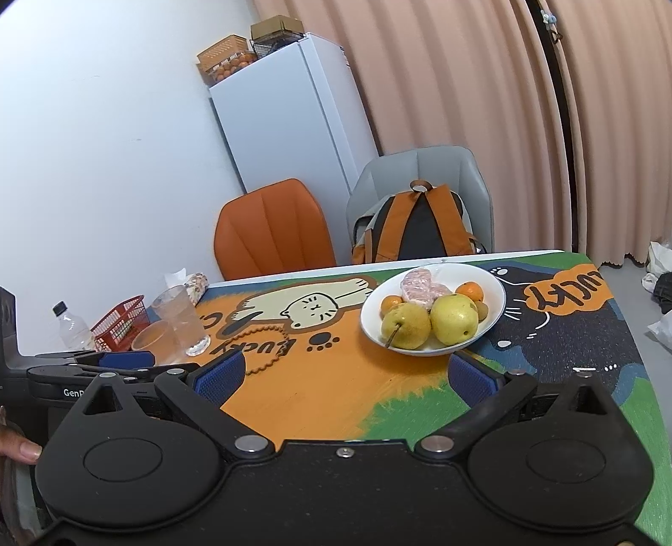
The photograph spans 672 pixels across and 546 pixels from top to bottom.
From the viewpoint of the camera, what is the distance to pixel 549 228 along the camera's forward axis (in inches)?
55.55

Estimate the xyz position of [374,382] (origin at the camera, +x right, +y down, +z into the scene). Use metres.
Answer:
(0.049, 0.139, 0.385)

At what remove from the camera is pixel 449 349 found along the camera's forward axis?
342mm

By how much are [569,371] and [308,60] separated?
1.257 meters

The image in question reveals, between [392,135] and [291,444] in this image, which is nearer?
[291,444]

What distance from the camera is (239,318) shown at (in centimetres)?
65.5

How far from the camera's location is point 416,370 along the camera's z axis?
379 mm

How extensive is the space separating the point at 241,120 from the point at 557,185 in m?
1.563

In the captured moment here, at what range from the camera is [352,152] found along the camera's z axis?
3.919 feet

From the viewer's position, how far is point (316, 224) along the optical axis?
1226 millimetres

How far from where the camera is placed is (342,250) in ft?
4.517

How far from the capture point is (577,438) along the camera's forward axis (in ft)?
0.151

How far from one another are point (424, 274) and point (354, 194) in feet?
2.022

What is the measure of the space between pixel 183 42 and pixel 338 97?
808mm

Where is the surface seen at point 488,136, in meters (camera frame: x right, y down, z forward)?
(0.748, -0.678, 1.328)

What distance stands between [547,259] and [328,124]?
3.161 feet

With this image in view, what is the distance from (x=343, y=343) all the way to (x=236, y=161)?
117.3cm

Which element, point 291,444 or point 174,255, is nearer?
point 291,444

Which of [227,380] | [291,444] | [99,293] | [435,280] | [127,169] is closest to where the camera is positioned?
[291,444]

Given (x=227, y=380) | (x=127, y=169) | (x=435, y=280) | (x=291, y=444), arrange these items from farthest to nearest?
(x=127, y=169)
(x=435, y=280)
(x=227, y=380)
(x=291, y=444)

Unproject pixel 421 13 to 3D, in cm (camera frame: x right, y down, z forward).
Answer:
(40.4, -126.8, 111.3)

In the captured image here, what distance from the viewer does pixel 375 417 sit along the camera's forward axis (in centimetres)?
33.5

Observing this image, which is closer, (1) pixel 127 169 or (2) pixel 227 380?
(2) pixel 227 380
